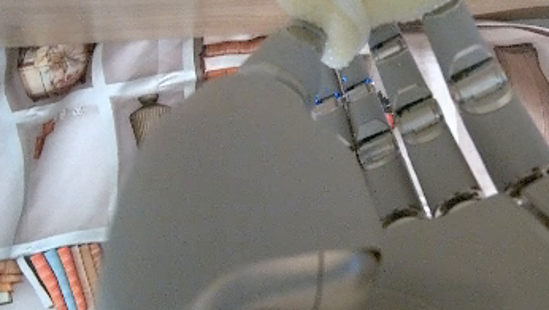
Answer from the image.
Are the camera and point [75, 32] less than 260 millimetres apart? Reply YES or NO.
Answer: NO.
How far away does point [49, 247] sit from the point where this was shot? Use a full sentence.
Answer: Looking through the camera, point [49, 247] is about 667 millimetres away.
Who's closer to the camera, point [164, 99] or point [40, 217]? Use a full sentence.
Answer: The nearer to the camera, of point [164, 99] and point [40, 217], is point [164, 99].
Compute the norm of the vector from point [75, 32] to point [40, 217]. Use a full sentence.
Answer: The estimated distance from point [40, 217] to point [75, 32] is 279 millimetres.
Could you estimate how far point [81, 302] is from the camera? Use a full sentence.
Answer: The distance between the camera and point [81, 302] comes out to 659 millimetres.
Estimate the distance from the camera to point [95, 48]. Use a full sentence.
Answer: The picture puts point [95, 48] at a depth of 611 millimetres.
please estimate depth for point [110, 88]
Use a full sentence.
Answer: Relative to the camera, point [110, 88] sits at a depth of 607 millimetres.
